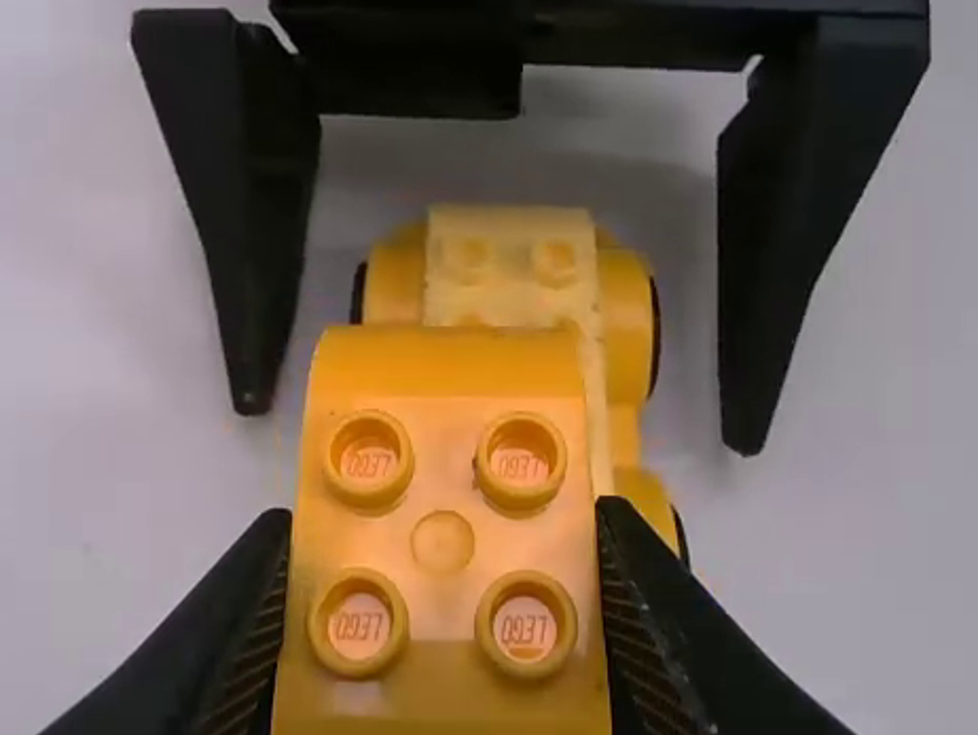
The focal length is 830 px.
The sideways and vertical offset from the gripper's axis to the orange curved block at x=443, y=528 is 0.000 m left and 0.010 m up.
